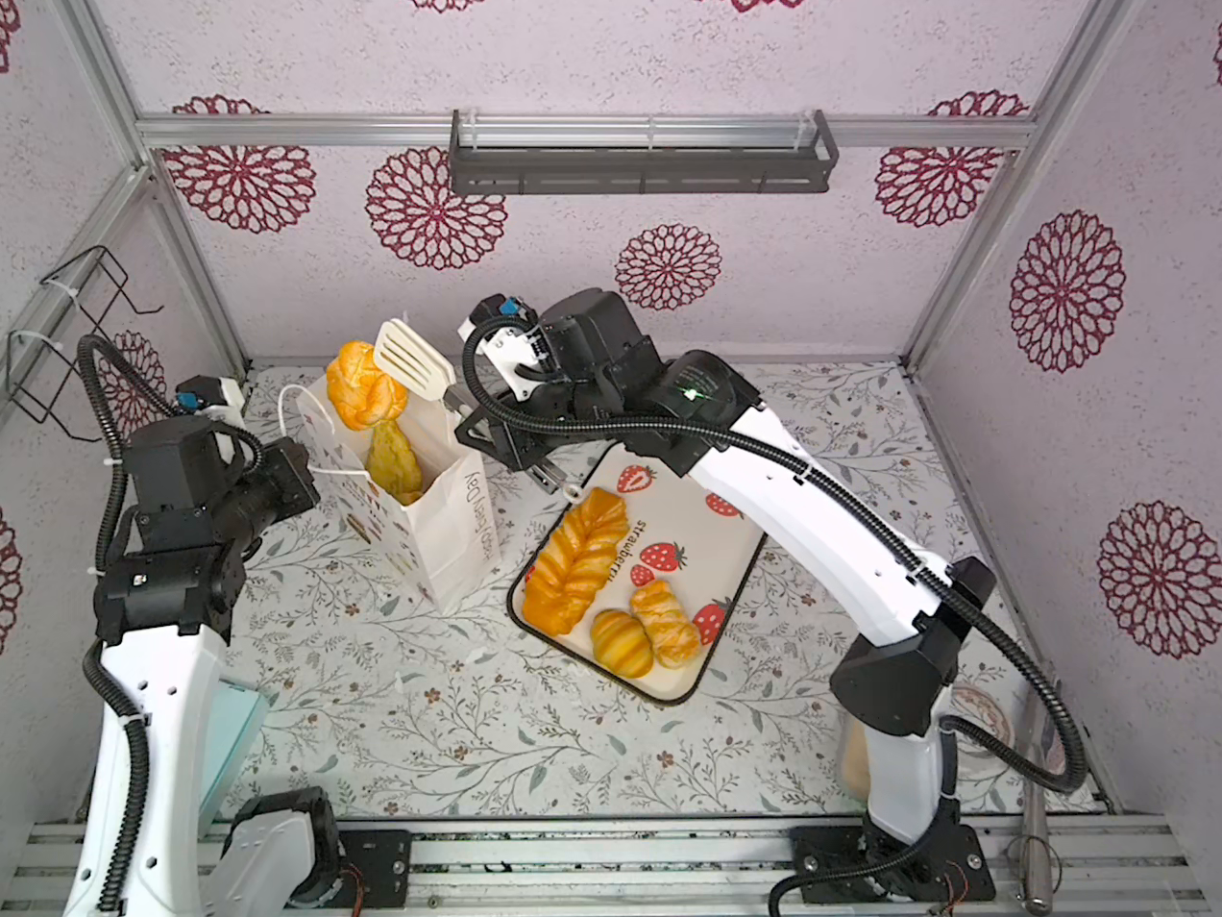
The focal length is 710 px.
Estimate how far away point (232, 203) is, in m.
1.044
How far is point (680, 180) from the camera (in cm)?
90.7
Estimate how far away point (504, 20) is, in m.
0.856
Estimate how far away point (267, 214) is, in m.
1.062
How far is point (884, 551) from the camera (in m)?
0.481
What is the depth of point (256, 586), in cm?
97.2
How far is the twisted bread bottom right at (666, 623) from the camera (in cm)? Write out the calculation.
Endpoints: (645, 582), (686, 664)
Physical size ≈ 11.1 cm
Apparent size = √((686 − 645)² + (664 − 582)²) = 92 px
Distance from the camera = focal length × physical size ÷ apparent size = 710 × 11.1 ÷ 92 = 85.7 cm
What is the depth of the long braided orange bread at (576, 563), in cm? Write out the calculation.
Endpoints: (535, 633), (616, 493)
Physical size ≈ 22.6 cm
Apparent size = √((616 − 535)² + (633 − 493)²) = 162 px
Distance from the camera = focal length × physical size ÷ apparent size = 710 × 22.6 ÷ 162 = 99.0 cm
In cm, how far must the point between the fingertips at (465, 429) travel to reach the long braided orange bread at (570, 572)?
33.2
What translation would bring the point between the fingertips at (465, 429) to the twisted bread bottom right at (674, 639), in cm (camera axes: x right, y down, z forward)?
23.9, 26.0, 17.5
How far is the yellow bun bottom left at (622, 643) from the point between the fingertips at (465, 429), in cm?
35.5
